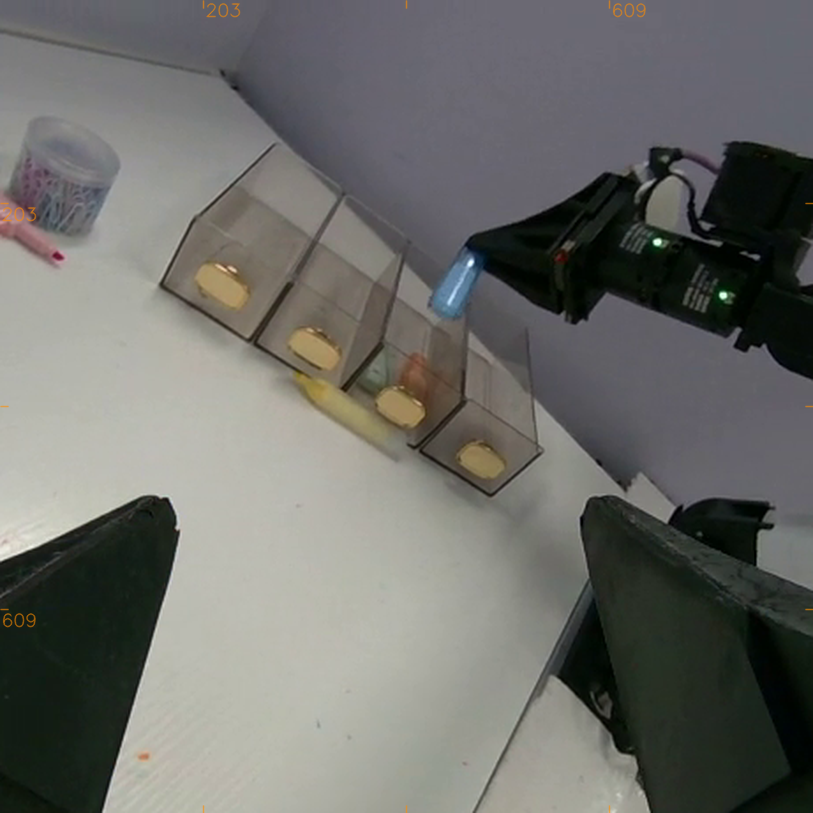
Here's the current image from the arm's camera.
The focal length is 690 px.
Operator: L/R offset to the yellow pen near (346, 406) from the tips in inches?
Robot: left 1.4 inches
